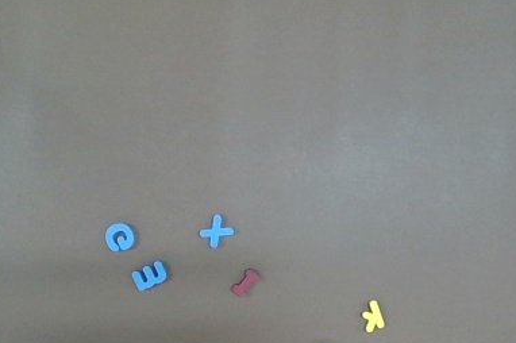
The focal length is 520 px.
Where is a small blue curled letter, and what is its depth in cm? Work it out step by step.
Position in the image: (153, 274)
Edge pixels: (134, 283), (165, 269)
Apparent size = sqrt((165 - 134)^2 + (283 - 269)^2) = 34 px
Physical size ≈ 3.9 cm
Depth = focal length * physical size / apparent size = 520 * 3.9 / 34 = 59.6 cm
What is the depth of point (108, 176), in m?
0.589
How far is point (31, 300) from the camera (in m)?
0.597
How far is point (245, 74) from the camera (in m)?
0.585
